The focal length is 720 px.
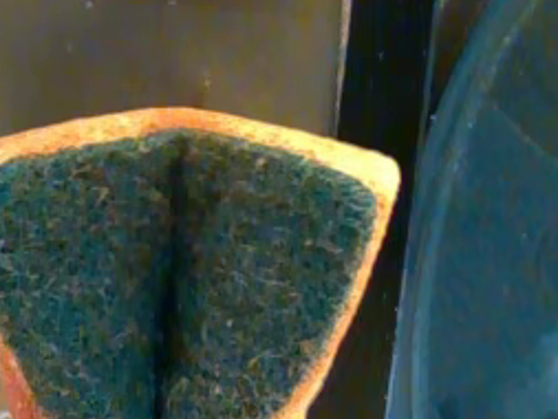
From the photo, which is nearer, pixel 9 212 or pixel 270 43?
pixel 9 212

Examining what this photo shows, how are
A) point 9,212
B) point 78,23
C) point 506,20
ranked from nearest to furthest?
1. point 9,212
2. point 78,23
3. point 506,20

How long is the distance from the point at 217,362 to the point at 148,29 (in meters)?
0.127

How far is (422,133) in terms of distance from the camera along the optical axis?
0.556ft

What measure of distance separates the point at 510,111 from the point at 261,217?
149mm

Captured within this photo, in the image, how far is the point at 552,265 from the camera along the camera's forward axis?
0.725 feet

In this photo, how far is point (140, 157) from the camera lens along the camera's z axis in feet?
0.271

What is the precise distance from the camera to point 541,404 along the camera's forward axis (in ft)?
0.726

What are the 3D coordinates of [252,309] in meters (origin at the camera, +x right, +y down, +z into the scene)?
(-0.003, 0.012, 0.083)

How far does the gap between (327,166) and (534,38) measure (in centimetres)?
14.9

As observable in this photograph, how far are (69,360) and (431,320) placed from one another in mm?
146

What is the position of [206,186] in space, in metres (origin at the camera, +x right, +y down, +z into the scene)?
(-0.009, -0.003, 0.084)

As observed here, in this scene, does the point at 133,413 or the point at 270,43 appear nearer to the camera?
the point at 133,413

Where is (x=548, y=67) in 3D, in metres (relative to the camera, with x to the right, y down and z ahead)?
(0.074, -0.040, 0.217)

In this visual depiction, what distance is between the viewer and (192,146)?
0.084m

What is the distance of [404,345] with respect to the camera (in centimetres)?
19.6

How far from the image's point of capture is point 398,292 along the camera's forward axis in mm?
170

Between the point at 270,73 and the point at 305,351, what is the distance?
0.125 m

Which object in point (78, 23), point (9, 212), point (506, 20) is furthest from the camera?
point (506, 20)

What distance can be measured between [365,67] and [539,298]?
0.086 meters

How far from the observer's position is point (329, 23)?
201 millimetres

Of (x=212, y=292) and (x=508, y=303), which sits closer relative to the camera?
(x=212, y=292)

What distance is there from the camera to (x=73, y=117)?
182 mm
